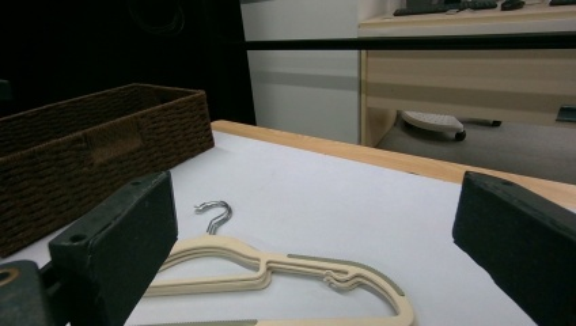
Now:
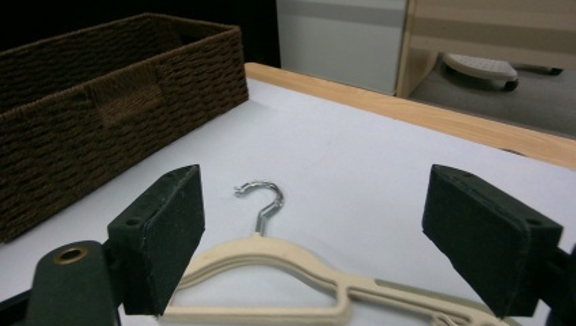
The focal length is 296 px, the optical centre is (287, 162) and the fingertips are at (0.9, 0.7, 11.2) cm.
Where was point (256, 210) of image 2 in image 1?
[209, 220]
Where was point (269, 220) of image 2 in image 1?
[219, 227]
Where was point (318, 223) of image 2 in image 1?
[255, 226]
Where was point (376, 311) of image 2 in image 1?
[290, 278]
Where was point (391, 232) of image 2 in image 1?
[308, 228]
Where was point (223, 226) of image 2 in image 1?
[185, 234]
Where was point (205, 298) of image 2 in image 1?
[164, 279]
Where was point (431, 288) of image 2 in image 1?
[326, 257]
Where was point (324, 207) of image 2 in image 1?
[261, 215]
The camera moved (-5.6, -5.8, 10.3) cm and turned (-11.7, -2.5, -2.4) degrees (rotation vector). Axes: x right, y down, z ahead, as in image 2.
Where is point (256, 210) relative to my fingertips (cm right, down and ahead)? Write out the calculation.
Same point in image 1: (209, 220)
Lens distortion: small
Corrected for the turn = (209, 220) rotated by (11.7, 2.5, 2.4) degrees = (223, 156)
Disparity in y = 156 - 210 = -54 px
Pixels from centre = 156 - 162 = -6 px
Depth = (focal length * move down - pixels from centre * move ahead) / disparity = (296 * (-5.8) - (-6) * 10.3) / (-54) = (-1716.8 - (-61.8)) / (-54) = -1655 / (-54) = 30.6 cm
Right of the camera = (x - centre x) * depth / focal length = (256 - 287) * 30.6 / 296 = -3.2 cm
Down from the camera = (y - centre y) * depth / focal length = (210 - 162) * 30.6 / 296 = 5.0 cm
Offset = (right, down, depth) - fingertips = (-3.2, 5.0, 30.6) - (0.9, 0.7, 11.2) = (-4.1, 4.3, 19.4) cm
If I closed now, would that point be between the fingertips? no
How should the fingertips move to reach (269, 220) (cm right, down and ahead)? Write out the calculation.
Same point in image 1: (219, 227)
Lens distortion: small
Corrected for the turn = (219, 227) rotated by (11.7, 2.5, 2.4) degrees = (233, 163)
Disparity in y = 163 - 220 = -57 px
Pixels from centre = 163 - 162 = 1 px
Depth = (focal length * move down - pixels from centre * move ahead) / disparity = (296 * (-5.8) - 1 * 10.3) / (-57) = (-1716.8 - 10.3) / (-57) = -1727.1 / (-57) = 30.3 cm
Right of the camera = (x - centre x) * depth / focal length = (269 - 287) * 30.3 / 296 = -1.8 cm
Down from the camera = (y - centre y) * depth / focal length = (220 - 162) * 30.3 / 296 = 5.9 cm
Offset = (right, down, depth) - fingertips = (-1.8, 5.9, 30.3) - (0.9, 0.7, 11.2) = (-2.7, 5.2, 19.1) cm
If I closed now, would that point be between the fingertips? no
